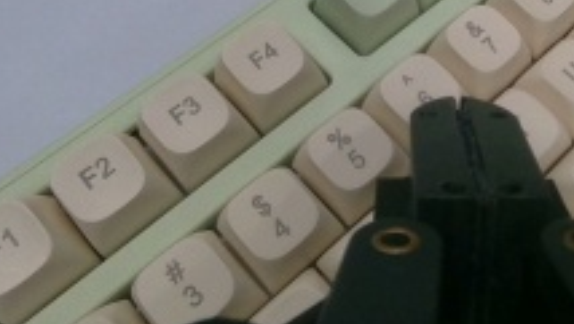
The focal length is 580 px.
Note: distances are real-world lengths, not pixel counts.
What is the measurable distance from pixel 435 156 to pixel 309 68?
0.051 metres

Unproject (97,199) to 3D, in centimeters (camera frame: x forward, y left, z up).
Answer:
(11.4, 3.3, -0.6)

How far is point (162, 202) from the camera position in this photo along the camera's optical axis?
119 millimetres

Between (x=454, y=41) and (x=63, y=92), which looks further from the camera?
(x=63, y=92)

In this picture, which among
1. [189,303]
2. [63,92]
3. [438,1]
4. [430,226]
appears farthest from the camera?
[63,92]

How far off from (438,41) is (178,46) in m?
0.085

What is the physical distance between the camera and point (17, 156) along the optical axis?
16.9 centimetres

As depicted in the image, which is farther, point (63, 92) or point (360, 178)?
point (63, 92)

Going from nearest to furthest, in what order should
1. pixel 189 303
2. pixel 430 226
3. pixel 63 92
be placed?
pixel 430 226, pixel 189 303, pixel 63 92

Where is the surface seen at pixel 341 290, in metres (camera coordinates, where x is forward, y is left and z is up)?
(0.062, -0.006, -0.013)

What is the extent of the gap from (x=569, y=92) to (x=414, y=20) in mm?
39

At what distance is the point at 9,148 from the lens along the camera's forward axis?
0.559ft

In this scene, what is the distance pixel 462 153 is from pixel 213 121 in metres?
0.056

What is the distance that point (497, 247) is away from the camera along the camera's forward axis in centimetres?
7.0

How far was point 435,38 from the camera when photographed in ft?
0.399

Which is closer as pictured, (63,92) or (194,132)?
(194,132)

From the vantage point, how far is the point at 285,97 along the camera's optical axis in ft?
0.400

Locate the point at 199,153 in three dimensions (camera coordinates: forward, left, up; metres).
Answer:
(0.118, 0.016, 0.002)

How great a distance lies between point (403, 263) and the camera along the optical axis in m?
0.064

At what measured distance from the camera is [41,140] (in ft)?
0.556

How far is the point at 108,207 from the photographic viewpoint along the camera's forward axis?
0.374 ft

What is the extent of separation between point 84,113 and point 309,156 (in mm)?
84
